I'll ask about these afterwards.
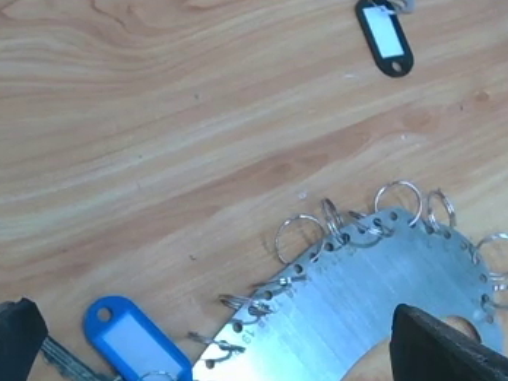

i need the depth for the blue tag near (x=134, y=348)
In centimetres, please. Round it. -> 23 cm
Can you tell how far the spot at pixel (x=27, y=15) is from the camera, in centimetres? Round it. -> 27 cm
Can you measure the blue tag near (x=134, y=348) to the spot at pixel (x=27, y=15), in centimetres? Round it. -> 15 cm
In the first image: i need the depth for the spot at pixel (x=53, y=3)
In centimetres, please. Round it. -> 28 cm
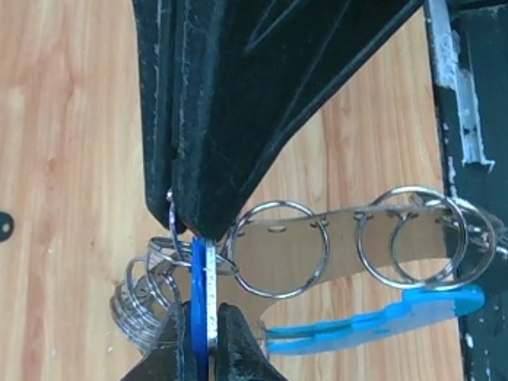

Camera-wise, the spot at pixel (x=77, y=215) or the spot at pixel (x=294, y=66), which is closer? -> the spot at pixel (x=294, y=66)
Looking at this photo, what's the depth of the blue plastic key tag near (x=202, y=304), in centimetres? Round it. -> 13 cm
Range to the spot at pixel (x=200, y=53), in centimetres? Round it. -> 12 cm
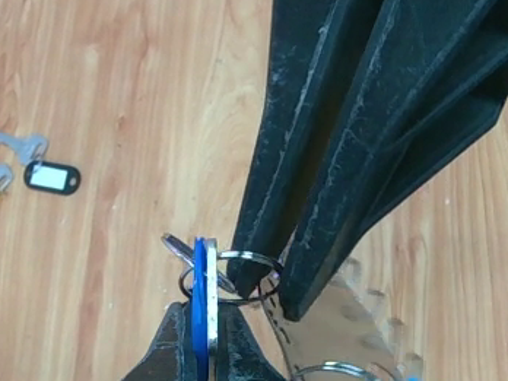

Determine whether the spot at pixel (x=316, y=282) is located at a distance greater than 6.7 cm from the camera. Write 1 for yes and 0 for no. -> 1
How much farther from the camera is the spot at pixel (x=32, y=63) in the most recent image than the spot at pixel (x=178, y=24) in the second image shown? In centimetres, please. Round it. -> 38 cm
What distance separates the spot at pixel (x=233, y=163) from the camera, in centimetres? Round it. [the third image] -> 42 cm
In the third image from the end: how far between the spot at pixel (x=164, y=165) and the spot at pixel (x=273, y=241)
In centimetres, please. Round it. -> 6 cm
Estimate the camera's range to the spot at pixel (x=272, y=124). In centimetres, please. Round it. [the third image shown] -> 13 cm
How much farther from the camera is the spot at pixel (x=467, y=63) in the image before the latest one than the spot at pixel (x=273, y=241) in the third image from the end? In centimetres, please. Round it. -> 13 cm
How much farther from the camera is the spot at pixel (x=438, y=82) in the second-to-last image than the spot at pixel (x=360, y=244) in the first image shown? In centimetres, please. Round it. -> 12 cm
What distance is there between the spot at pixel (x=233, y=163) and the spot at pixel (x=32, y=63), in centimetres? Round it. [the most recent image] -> 19 cm
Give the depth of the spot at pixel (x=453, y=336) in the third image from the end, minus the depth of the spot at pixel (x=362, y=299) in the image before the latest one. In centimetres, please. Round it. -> -24 cm
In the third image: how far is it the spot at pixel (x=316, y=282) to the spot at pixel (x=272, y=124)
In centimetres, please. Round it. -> 3 cm
